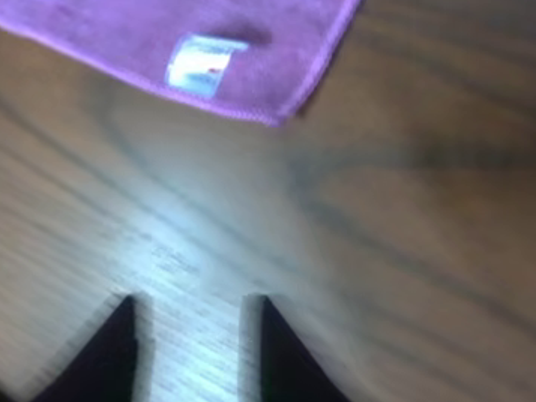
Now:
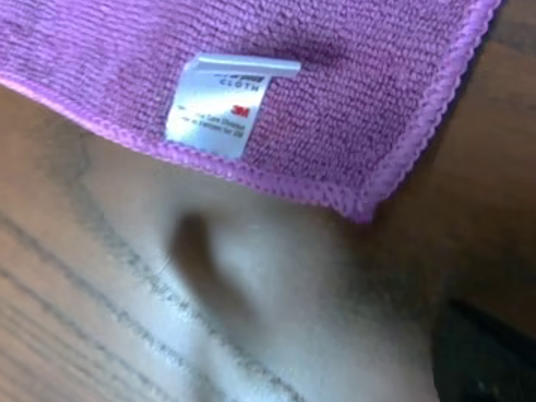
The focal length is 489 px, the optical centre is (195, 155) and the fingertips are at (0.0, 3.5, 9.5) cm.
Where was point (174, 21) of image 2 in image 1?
[176, 15]
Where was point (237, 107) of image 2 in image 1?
[212, 68]
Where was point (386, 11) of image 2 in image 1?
[295, 17]
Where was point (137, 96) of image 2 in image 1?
[152, 60]
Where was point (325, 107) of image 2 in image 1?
[261, 69]
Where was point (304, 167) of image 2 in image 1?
[247, 102]
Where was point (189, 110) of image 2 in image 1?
[184, 69]
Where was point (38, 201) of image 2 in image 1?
[75, 128]
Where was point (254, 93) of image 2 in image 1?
[222, 60]
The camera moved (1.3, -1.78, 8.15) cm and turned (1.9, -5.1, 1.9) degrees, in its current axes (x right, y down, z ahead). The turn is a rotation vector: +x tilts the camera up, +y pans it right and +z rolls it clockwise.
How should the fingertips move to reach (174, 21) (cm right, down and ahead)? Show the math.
In image 1: (176, 15)
Lens distortion: small
Without the rotation = (176, 15) rotated by (-1.9, 5.1, -1.9) degrees = (215, 32)
Parallax in x = 215 − 174 = 41 px
Pixels from centre = 215 − 195 = 20 px
Depth = (focal length × move right − pixels from centre × move ahead) / parallax = (489 × 1.3 − 20 × 8.15) / 41 = (635.7 − 163) / 41 = 472.7 / 41 = 11.5 cm
Right of the camera = (x − centre x) × depth / focal length = (174 − 195) × 11.5 / 489 = -0.5 cm
Down from the camera = (y − centre y) × depth / focal length = (21 − 155) × 11.5 / 489 = -3.2 cm
From the fingertips = (right, down, depth) − fingertips = (-0.5, -3.2, 11.5) − (0.0, 3.5, 9.5) = (-0.5, -6.7, 2.0) cm
Between the fingers? no
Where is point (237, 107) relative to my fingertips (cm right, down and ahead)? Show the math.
In image 1: (212, 68)
Lens distortion: small
Without the rotation = (212, 68) rotated by (-1.9, 5.1, -1.9) degrees = (253, 83)
Parallax in y = 83 − 107 = -24 px
Pixels from centre = 83 − 155 = -72 px
Depth = (focal length × move down − pixels from centre × move ahead) / parallax = (489 × (-1.78) − (-72) × 8.15) / (-24) = (-870.42 − (-586.8)) / (-24) = -283.62 / (-24) = 11.8 cm
Right of the camera = (x − centre x) × depth / focal length = (237 − 195) × 11.8 / 489 = 1.0 cm
Down from the camera = (y − centre y) × depth / focal length = (107 − 155) × 11.8 / 489 = -1.2 cm
From the fingertips = (right, down, depth) − fingertips = (1.0, -1.2, 11.8) − (0.0, 3.5, 9.5) = (1.0, -4.7, 2.3) cm
Between the fingers? no
